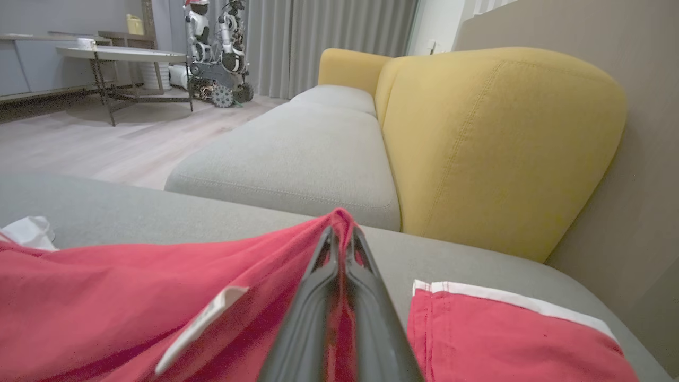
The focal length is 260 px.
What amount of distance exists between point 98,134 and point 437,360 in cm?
214.5

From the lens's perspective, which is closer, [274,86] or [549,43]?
[549,43]

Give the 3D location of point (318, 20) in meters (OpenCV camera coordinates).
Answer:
(-0.273, -2.265, 3.052)

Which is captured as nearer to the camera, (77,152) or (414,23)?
(77,152)

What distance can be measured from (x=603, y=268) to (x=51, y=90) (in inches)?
116.69

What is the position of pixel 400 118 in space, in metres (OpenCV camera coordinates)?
(0.213, -0.334, 0.930)

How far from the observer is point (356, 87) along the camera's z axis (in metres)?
2.541

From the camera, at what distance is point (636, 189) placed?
410 mm

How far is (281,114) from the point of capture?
3.523 ft

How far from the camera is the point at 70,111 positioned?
185.0cm

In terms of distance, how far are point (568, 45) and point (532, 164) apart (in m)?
0.429

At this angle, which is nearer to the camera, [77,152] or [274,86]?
[77,152]

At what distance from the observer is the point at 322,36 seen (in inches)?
123.16

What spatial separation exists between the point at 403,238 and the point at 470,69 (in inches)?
13.09

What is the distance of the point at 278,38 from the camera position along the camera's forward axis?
3.170 metres

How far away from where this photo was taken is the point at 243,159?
0.635m

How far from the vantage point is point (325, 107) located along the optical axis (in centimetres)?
132.9
